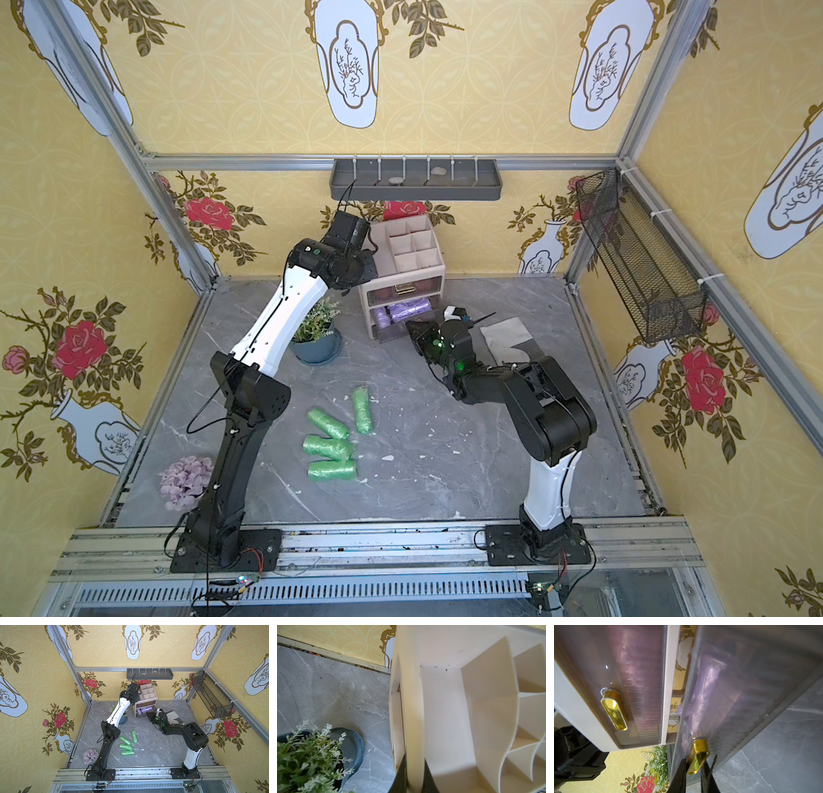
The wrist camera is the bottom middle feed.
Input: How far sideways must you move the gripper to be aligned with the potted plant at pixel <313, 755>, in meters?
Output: left: 0.15 meters
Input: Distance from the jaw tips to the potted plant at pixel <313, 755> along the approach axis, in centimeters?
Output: 3 centimeters
